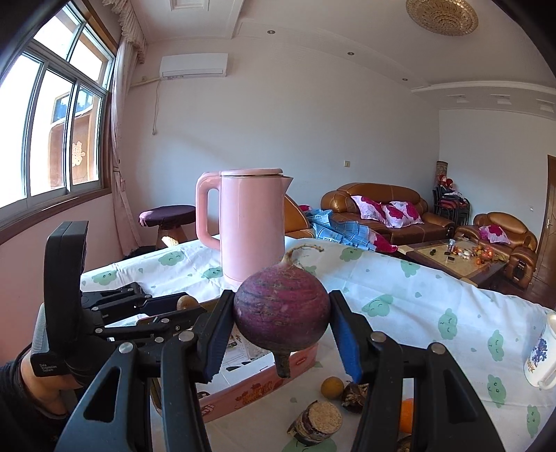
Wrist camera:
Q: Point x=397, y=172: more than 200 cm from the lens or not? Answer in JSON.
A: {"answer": true}
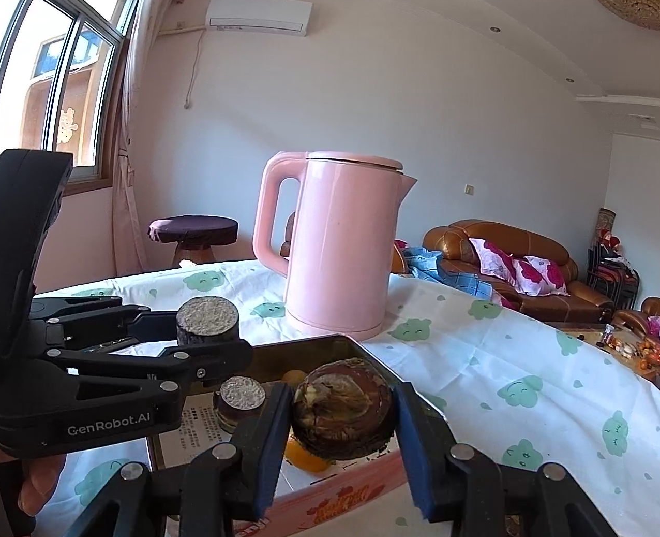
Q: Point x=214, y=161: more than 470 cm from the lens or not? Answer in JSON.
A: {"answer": false}
